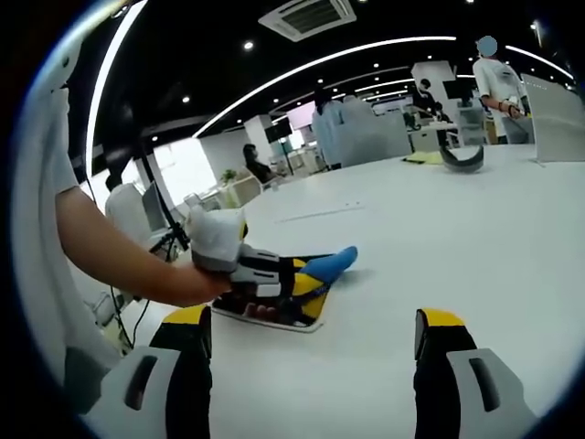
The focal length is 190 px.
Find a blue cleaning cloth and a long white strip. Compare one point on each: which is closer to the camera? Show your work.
Blue cleaning cloth: at (325, 269), depth ≈ 26.5 cm
Long white strip: at (262, 87), depth ≈ 337.1 cm
Depths: 26.5 < 337.1
Closer: blue cleaning cloth
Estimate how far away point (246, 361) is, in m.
0.20
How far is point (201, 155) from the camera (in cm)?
489.5
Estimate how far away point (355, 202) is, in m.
0.55
